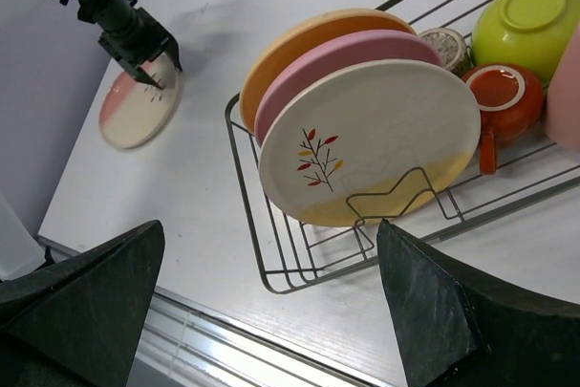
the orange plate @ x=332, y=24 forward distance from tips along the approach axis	8.7 inches
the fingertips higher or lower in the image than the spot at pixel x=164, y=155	lower
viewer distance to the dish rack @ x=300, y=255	18.9 inches
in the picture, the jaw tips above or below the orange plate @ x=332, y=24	below
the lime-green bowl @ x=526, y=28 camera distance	13.8 inches
